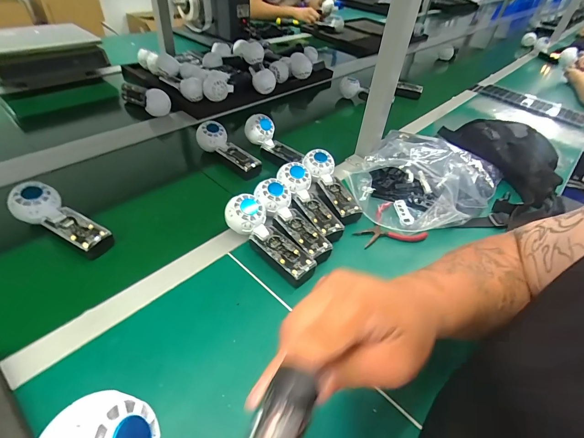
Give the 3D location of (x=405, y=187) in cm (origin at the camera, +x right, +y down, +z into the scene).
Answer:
(23.1, -6.4, 64.2)

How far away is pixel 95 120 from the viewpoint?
94.7cm

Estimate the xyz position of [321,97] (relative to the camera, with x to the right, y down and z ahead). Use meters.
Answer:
(0.104, -0.425, 1.104)

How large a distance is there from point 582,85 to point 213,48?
4.345 ft

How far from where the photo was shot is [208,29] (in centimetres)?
131.2

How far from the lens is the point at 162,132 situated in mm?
828

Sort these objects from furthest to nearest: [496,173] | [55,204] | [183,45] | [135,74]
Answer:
[183,45] → [135,74] → [496,173] → [55,204]

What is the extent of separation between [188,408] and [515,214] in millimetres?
628

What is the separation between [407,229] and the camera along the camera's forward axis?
1.799 ft

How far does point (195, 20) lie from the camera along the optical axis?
130.5cm

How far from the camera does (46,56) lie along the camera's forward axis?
846 mm

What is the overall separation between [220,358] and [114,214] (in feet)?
1.074

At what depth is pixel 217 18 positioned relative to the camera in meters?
1.257

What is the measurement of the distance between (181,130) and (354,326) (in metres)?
0.770

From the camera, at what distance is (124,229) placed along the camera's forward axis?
21.12 inches

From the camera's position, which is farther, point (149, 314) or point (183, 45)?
point (183, 45)

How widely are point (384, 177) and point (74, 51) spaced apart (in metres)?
0.908

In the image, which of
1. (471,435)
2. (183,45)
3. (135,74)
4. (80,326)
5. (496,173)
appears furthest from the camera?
(183,45)

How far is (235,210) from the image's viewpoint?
48.0cm

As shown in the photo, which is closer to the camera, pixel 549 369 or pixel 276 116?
pixel 549 369

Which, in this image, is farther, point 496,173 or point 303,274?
point 496,173

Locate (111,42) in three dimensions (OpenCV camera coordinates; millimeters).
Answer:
(-727, -709, 1273)

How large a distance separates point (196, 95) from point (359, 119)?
0.481 meters
